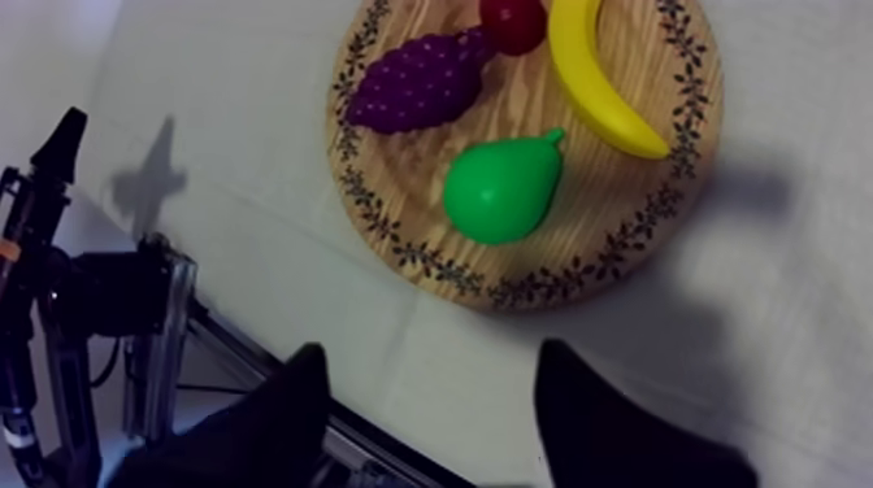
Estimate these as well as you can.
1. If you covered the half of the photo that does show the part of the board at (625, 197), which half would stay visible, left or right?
left
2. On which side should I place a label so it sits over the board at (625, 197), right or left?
right
